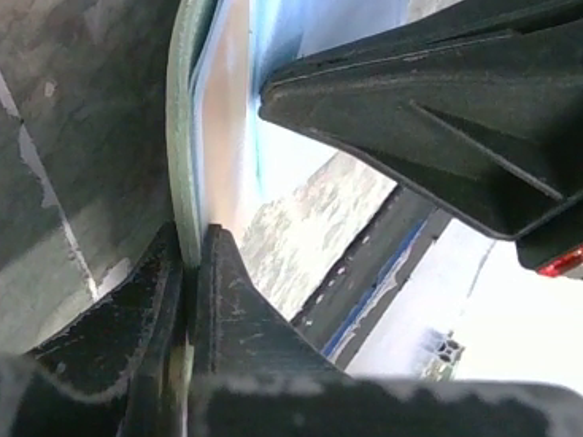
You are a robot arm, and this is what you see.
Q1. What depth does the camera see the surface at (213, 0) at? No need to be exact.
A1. about 142 mm

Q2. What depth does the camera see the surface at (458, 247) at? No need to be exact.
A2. about 636 mm

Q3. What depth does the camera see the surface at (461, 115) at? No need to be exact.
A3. about 174 mm

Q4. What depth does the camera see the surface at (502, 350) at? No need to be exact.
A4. about 952 mm

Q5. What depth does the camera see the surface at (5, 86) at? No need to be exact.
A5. about 114 mm

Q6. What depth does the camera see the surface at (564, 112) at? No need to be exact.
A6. about 170 mm

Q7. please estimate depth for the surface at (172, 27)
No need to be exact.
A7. about 144 mm

